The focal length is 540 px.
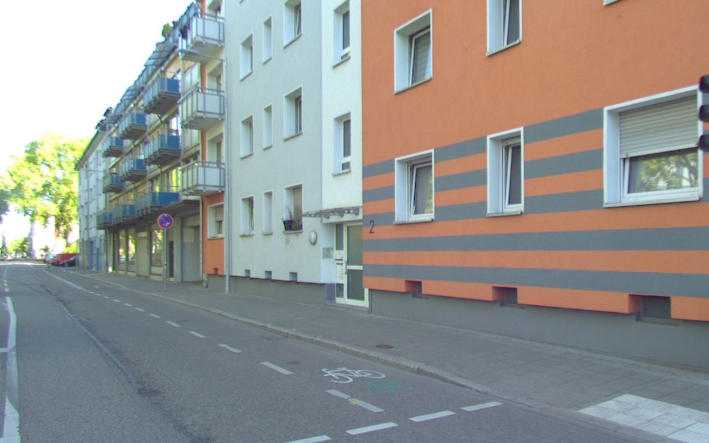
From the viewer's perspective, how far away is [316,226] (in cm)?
1476

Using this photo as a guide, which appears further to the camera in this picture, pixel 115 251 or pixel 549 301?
pixel 115 251

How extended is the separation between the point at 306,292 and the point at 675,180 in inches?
415

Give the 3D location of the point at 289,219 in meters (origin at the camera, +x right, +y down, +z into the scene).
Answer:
(-1.97, -0.05, 16.53)

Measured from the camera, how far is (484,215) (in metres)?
9.41

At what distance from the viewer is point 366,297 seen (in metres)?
13.3

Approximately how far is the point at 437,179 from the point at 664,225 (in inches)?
176

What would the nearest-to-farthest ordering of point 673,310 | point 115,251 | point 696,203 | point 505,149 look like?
point 696,203, point 673,310, point 505,149, point 115,251

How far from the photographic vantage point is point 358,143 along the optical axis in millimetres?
13102

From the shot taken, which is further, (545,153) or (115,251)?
(115,251)

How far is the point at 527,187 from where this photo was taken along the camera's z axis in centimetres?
960

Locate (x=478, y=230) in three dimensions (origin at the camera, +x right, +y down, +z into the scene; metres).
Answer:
(2.21, 0.15, 9.49)

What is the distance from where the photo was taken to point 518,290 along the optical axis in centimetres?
913

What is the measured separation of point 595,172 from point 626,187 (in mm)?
499

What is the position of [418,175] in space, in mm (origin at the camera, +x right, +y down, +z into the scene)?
(1417, -988, 11885)

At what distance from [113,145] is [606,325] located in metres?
40.4

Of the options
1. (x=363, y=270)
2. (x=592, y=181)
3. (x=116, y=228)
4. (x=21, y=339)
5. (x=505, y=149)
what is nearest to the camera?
(x=592, y=181)

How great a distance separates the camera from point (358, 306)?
13.6 meters

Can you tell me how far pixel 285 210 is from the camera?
16.5 m

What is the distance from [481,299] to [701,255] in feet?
12.4

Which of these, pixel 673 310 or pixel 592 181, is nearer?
pixel 673 310

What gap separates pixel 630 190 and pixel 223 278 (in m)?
17.1

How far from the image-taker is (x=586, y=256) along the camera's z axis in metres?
7.62
